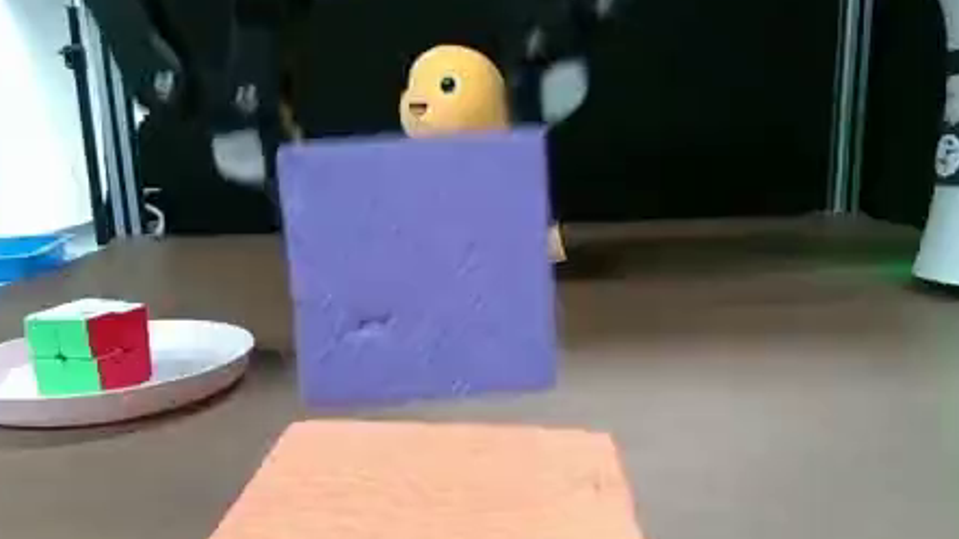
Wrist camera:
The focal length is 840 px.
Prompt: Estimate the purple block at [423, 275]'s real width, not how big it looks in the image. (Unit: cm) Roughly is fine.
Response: 6 centimeters

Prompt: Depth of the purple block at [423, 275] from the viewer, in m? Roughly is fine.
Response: 0.18 meters

